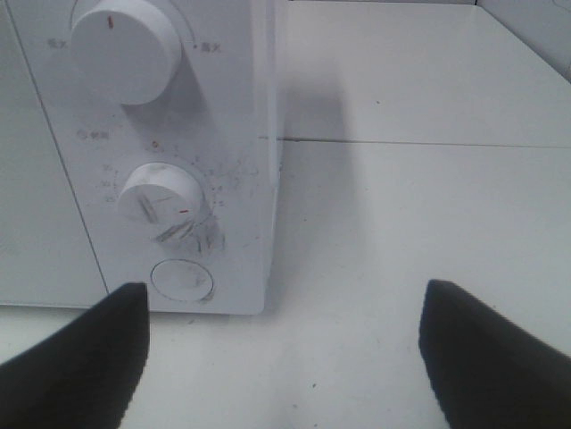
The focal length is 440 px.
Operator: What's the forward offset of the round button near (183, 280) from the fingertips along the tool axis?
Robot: 12.2 cm
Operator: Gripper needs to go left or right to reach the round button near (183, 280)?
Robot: left
